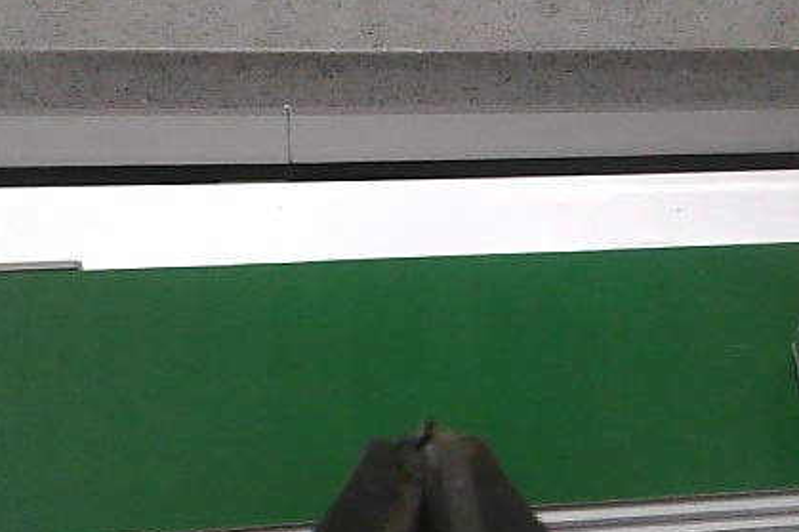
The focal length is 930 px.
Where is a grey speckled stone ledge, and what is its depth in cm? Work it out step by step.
Pixel: (765, 79)
Endpoints: (419, 52), (419, 107)
Span in pixels = 107 - 52 = 55 px
Actual span ~ 3.5 cm
Depth = focal length * actual span / span in pixels = 930 * 3.5 / 55 = 59.2 cm
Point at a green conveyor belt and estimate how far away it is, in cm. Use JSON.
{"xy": [58, 405], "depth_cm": 37.1}
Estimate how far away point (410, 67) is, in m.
0.56
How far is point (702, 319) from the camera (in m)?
0.43
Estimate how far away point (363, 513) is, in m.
0.10
